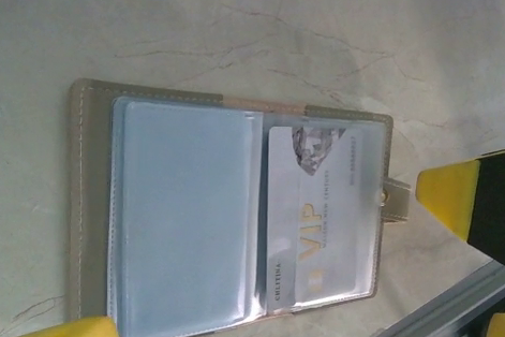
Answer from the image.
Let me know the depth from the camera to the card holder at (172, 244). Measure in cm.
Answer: About 16.6cm
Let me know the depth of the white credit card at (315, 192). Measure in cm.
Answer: About 20.3cm
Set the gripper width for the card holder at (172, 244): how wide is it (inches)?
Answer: About 3.9in
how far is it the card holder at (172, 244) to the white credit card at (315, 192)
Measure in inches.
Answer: About 2.8in
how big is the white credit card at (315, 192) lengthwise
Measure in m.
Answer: About 0.088m
